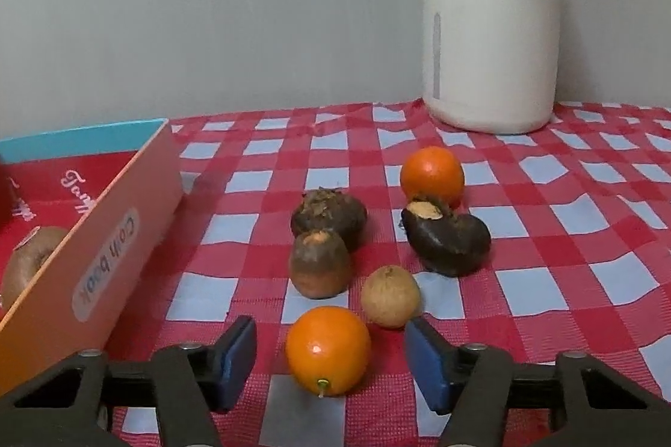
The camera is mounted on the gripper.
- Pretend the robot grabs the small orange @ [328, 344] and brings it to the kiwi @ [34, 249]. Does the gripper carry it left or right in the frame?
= left
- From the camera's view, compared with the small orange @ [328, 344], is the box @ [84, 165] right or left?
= left
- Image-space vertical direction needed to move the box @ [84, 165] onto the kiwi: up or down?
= down
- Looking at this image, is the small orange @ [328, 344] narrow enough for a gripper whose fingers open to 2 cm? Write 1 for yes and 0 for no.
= 0
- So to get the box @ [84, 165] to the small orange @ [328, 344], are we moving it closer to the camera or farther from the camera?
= closer
